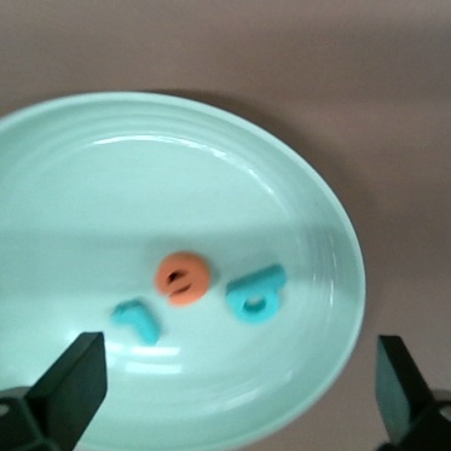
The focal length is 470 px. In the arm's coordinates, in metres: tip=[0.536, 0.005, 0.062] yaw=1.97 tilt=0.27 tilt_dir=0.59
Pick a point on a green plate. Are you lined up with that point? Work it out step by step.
Green plate: at (33, 174)
Going straight down, the gripper lands at: (244, 250)
Offset right in the picture: about -0.090 m
Offset up in the picture: about 0.043 m
Picture right, in the arm's axes = (cos(yaw), sin(yaw)) = (cos(1.97), sin(1.97)) = (-0.389, 0.921)
Picture up, in the arm's axes = (-sin(yaw), cos(yaw)) = (-0.921, -0.389)
Move = offset right * picture right + offset up * picture up = -0.090 * (-0.389, 0.921) + 0.043 * (-0.921, -0.389) = (-0.005, -0.100) m
Goal = tip + move = (0.536, 0.005) + (-0.005, -0.100) = (0.531, -0.095) m
Length of the move = sqrt((-0.005)^2 + (-0.100)^2) = 0.100 m
Lined up (within 0.02 m)? 0.100 >= 0.02, so no
